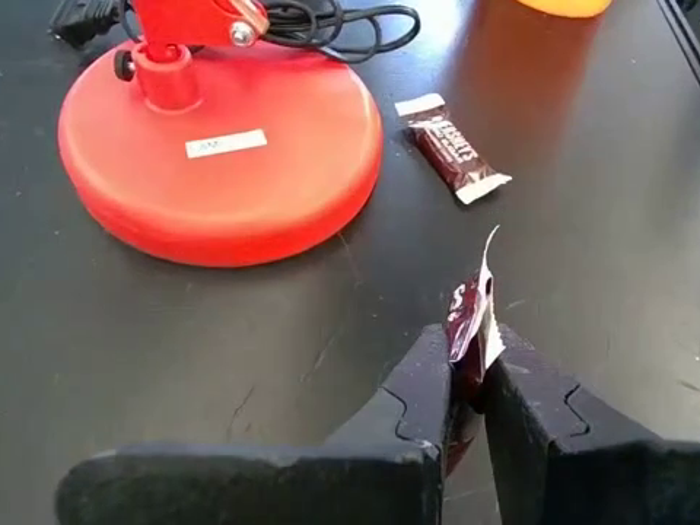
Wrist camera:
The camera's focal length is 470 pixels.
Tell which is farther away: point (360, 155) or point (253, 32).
Point (360, 155).
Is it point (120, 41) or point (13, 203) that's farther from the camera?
Point (120, 41).
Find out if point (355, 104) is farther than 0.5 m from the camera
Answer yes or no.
No.
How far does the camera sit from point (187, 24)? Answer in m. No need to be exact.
0.19 m.
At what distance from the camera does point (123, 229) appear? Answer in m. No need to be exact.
0.21 m.
